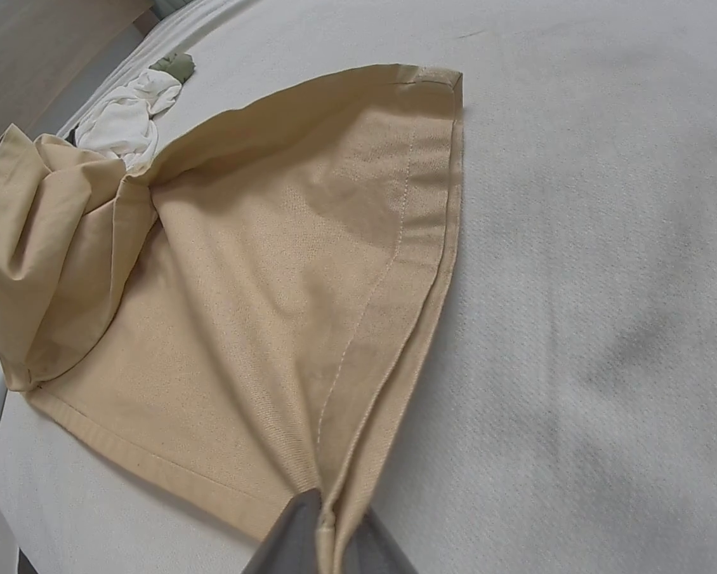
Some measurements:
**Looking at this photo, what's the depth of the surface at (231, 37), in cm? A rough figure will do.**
It's roughly 40 centimetres from the lens.

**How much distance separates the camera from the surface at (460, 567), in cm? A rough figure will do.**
Somewhere near 8 centimetres.

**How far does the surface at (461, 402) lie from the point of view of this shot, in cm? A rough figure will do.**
The camera is 11 centimetres from the surface at (461, 402).

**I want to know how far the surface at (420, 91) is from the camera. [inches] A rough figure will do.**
I'd say 6 inches.

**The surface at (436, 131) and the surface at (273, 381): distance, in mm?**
Around 131 millimetres.

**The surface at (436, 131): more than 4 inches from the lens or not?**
Yes.

